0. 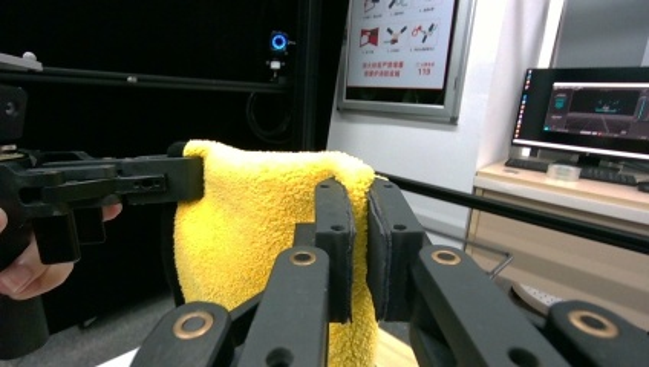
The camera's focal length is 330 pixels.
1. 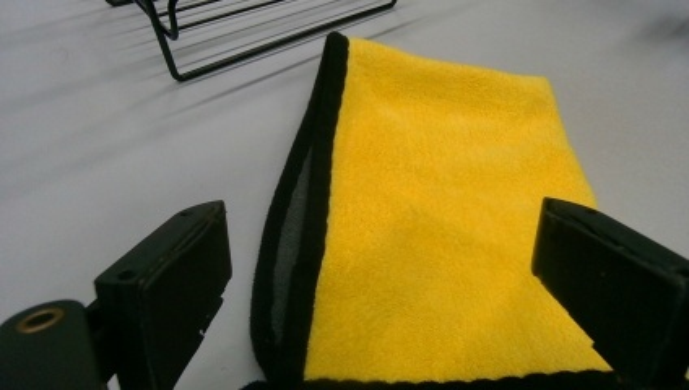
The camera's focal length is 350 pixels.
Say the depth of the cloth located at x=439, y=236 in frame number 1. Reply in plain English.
The estimated depth of the cloth located at x=439, y=236 in frame number 1 from the camera is 0.16 meters.
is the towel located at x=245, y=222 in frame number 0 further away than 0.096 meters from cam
Yes.
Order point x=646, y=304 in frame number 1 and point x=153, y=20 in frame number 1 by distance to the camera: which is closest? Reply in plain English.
Between point x=646, y=304 in frame number 1 and point x=153, y=20 in frame number 1, the lens is nearest to point x=646, y=304 in frame number 1.
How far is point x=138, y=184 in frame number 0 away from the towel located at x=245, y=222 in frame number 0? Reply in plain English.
Taking depth into account, point x=138, y=184 in frame number 0 and the towel located at x=245, y=222 in frame number 0 are 0.06 meters apart.
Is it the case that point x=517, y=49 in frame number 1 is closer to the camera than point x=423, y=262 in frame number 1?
No.
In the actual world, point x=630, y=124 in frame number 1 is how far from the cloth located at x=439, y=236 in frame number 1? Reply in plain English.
A string stretched from point x=630, y=124 in frame number 1 to the cloth located at x=439, y=236 in frame number 1 would measure 0.19 meters.
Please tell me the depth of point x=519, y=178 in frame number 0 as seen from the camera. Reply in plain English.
Judging by eye, point x=519, y=178 in frame number 0 is 1.25 meters from the camera.
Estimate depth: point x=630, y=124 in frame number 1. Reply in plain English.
The estimated depth of point x=630, y=124 in frame number 1 from the camera is 0.25 meters.
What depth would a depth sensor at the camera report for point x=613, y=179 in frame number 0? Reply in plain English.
The depth of point x=613, y=179 in frame number 0 is 1.23 meters.
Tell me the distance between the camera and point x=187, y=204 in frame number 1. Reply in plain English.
The range from the camera to point x=187, y=204 in frame number 1 is 0.17 meters.
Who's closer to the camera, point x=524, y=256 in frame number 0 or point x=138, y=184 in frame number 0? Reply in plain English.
Of point x=524, y=256 in frame number 0 and point x=138, y=184 in frame number 0, the one in front from the camera's view is point x=138, y=184 in frame number 0.
